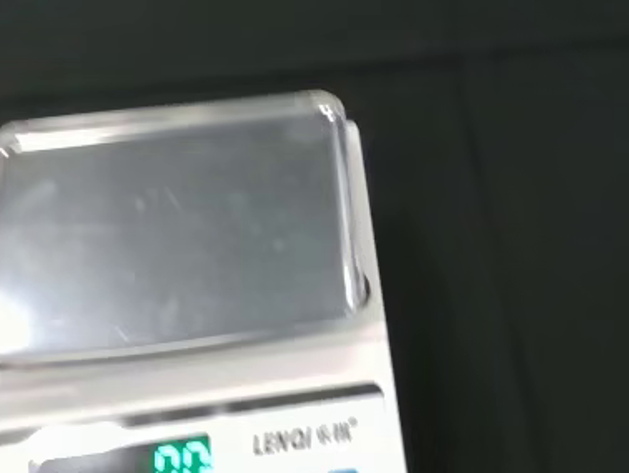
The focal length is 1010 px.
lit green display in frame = True
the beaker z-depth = No beaker in view
